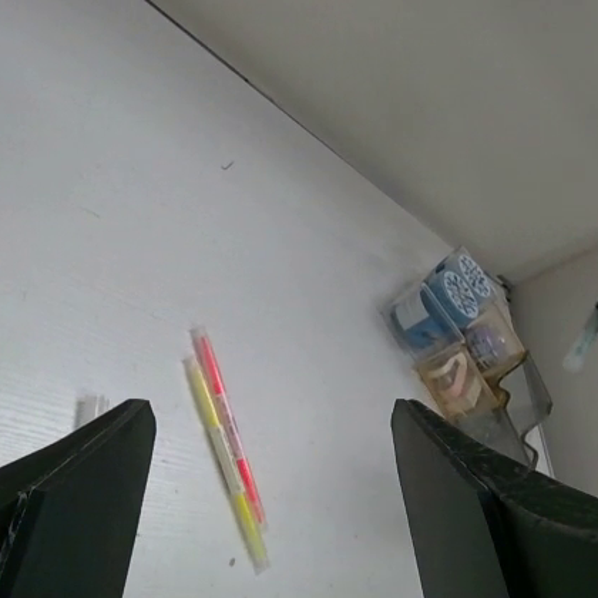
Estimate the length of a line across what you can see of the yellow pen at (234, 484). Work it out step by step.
True span ≈ 15.1 cm
Endpoints: (189, 358), (264, 569)
Span in the image = √((264 − 189)² + (569 − 358)²) = 224 px
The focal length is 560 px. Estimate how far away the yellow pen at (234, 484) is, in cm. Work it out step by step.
Distance = focal length × true span ÷ span in the image = 560 × 15.1 ÷ 224 = 37.8 cm
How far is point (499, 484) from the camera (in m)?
0.09
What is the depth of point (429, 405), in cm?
61.0
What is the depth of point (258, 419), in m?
0.42
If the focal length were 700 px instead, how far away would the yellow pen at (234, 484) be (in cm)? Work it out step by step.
Distance = focal length × true span ÷ span in the image = 700 × 15.1 ÷ 224 = 47.2 cm
